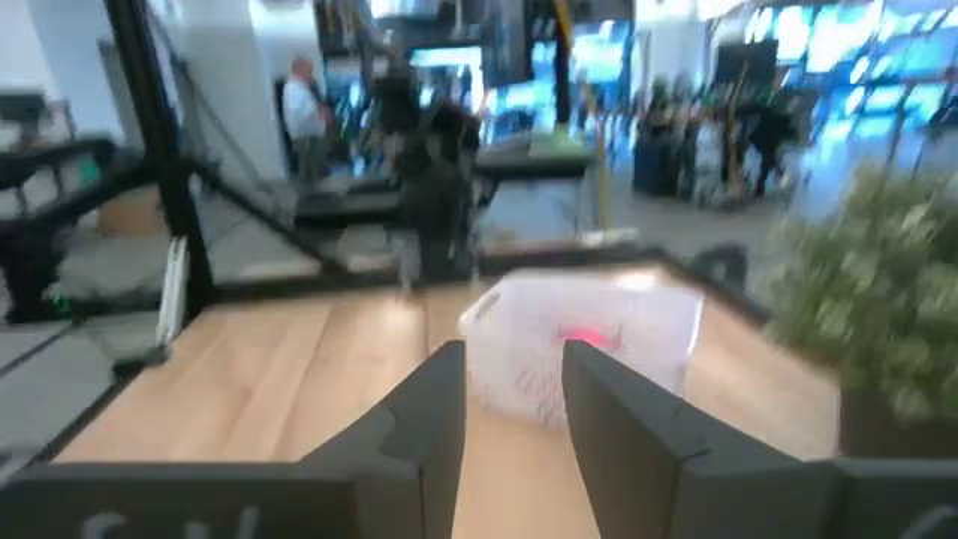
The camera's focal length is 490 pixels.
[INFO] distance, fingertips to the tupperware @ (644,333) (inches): 16.2
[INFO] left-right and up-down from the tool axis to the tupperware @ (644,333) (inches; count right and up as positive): (6.3, -6.7)
